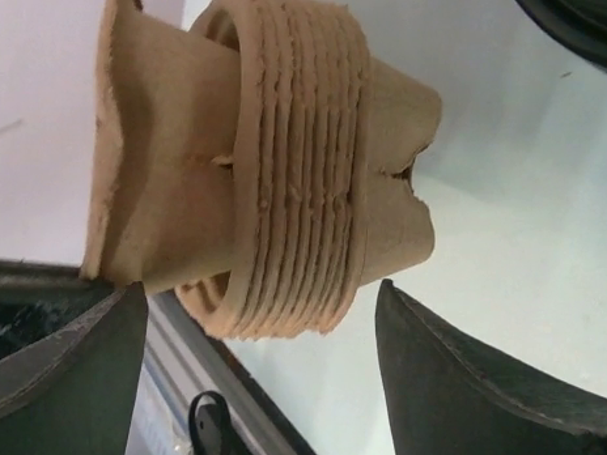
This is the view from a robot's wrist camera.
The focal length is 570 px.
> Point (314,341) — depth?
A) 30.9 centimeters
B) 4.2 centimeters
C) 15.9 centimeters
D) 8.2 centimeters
A)
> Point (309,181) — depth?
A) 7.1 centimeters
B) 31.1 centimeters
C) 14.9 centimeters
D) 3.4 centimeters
C)
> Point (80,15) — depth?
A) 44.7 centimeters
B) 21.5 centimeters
A)
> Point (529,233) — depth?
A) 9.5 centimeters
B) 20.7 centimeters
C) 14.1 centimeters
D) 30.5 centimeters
B)
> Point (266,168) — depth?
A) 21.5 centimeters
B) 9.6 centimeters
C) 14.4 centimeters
C)
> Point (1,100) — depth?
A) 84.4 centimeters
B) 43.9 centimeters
B)
